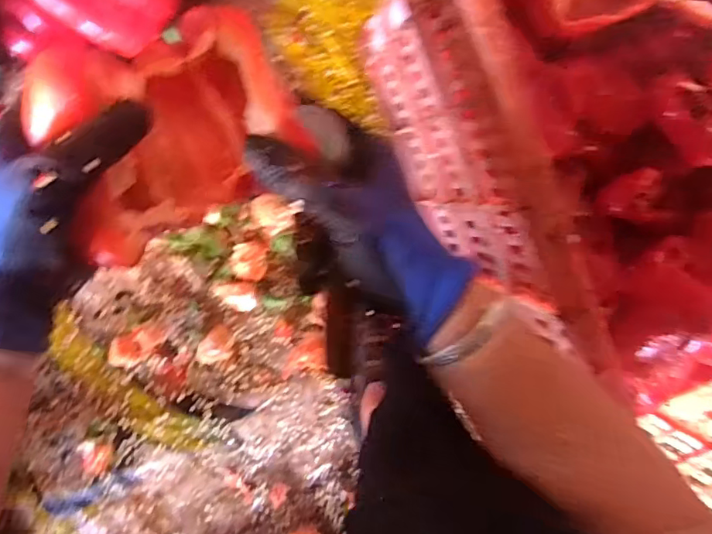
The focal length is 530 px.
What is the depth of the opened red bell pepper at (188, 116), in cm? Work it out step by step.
Opposite edges: (28, 144), (258, 28)
True span ≈ 14.9 cm
Span in pixels = √((258 − 28)² + (144 − 28)²) = 258 px
Distance from the camera = focal length × true span ÷ span in pixels = 530 × 14.9 ÷ 258 = 30.6 cm
